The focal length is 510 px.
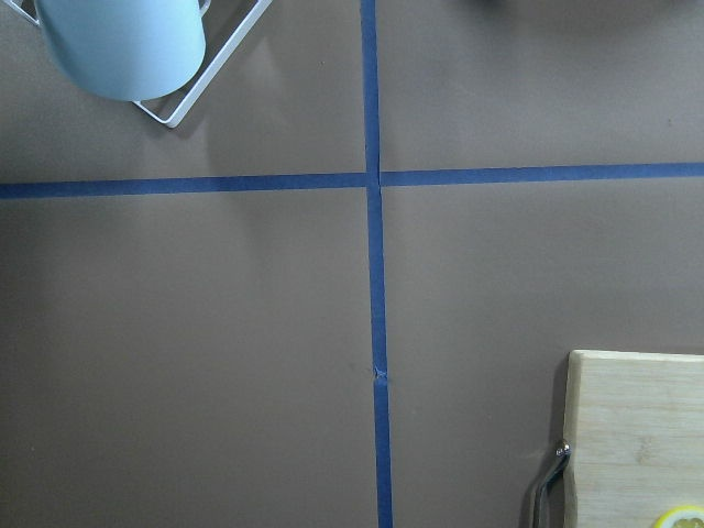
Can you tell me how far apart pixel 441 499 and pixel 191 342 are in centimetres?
20.4

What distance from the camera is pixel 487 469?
0.35 metres

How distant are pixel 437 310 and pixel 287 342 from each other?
0.10 meters

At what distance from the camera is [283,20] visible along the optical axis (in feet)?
1.12

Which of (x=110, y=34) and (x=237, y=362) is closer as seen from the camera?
(x=110, y=34)

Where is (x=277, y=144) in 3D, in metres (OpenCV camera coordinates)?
(-0.050, -0.082, 0.343)

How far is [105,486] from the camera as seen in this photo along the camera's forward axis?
0.35m

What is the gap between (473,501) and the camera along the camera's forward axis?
35.6 centimetres

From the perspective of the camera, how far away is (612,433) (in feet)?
1.12

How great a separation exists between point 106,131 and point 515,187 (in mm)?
277

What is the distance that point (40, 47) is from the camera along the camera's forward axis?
1.105ft

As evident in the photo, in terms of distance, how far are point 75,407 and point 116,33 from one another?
0.25 m

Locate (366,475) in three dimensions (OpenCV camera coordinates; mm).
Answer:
(10, 144, 353)

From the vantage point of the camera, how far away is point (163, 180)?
34.2cm

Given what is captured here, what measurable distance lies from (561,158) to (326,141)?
0.527 feet

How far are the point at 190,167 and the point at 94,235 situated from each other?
79 millimetres

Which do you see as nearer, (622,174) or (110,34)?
(110,34)

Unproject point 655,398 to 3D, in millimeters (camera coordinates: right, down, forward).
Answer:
(202, 88, 341)

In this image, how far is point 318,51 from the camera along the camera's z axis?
34.2cm

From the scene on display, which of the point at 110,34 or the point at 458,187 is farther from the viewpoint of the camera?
the point at 458,187

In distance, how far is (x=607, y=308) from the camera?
1.159 feet
